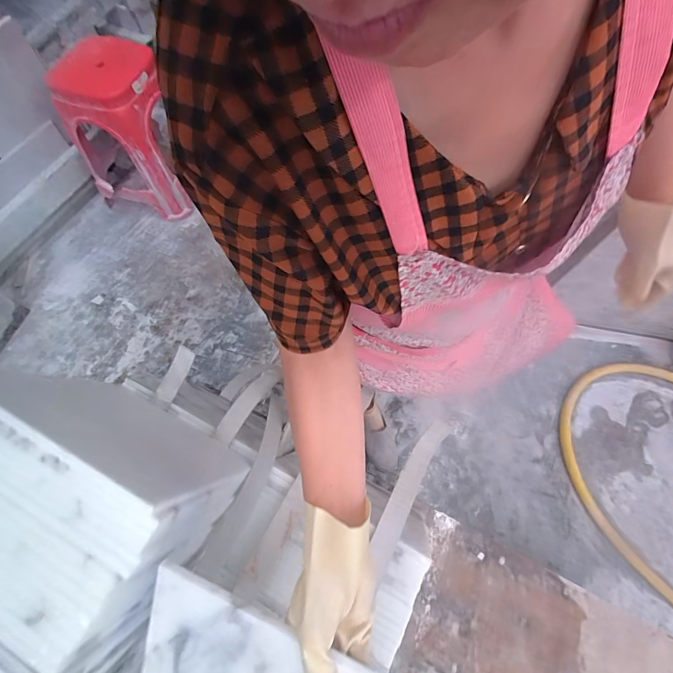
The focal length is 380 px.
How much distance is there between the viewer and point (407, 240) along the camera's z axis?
237mm

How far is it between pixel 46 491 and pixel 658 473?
1480 mm

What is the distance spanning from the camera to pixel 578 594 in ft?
2.700

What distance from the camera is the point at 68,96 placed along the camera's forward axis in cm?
115.0

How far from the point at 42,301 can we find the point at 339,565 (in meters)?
1.569

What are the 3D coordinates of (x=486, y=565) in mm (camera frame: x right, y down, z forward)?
(335, 511, 842)

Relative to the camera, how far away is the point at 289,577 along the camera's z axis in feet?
1.907

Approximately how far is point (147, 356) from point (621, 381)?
1586 millimetres

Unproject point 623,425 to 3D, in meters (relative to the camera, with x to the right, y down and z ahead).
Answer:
(0.903, 0.280, 1.187)

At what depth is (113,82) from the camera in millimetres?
1222

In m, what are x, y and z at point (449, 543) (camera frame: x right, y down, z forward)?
(0.259, 0.475, 0.864)

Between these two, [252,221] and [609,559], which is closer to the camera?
[252,221]

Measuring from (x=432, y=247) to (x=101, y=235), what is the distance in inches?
65.51

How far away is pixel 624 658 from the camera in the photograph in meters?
0.775

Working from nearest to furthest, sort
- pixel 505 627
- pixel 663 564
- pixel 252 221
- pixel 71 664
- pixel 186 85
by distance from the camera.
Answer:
pixel 186 85 < pixel 252 221 < pixel 71 664 < pixel 505 627 < pixel 663 564

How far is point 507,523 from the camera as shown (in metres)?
1.092

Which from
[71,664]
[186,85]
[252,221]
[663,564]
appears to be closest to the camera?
[186,85]

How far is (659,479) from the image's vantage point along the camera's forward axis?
1.116 meters

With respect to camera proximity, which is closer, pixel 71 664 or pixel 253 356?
pixel 71 664

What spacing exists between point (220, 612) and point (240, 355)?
1.004m

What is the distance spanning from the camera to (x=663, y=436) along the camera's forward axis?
1.179 meters

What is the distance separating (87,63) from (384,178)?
1531 mm

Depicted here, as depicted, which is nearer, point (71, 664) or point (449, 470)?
point (71, 664)
